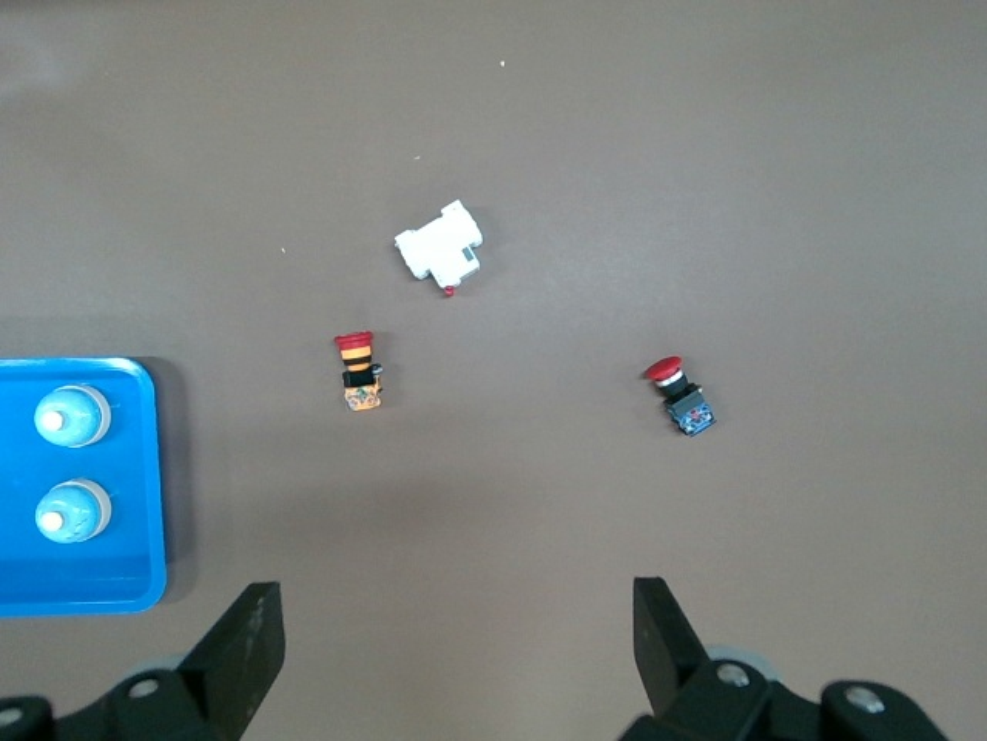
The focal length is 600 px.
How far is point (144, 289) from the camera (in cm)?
61.2
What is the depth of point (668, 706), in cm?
10.2
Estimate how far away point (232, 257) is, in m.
0.611
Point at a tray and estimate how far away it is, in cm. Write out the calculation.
Location: (114, 571)
Opposite edges: (83, 358), (83, 613)
Span in the image = 613 - 358 = 255 px
Real span ≈ 26.1 cm
Distance = focal length * real span / span in the image = 600 * 26.1 / 255 = 61.4 cm
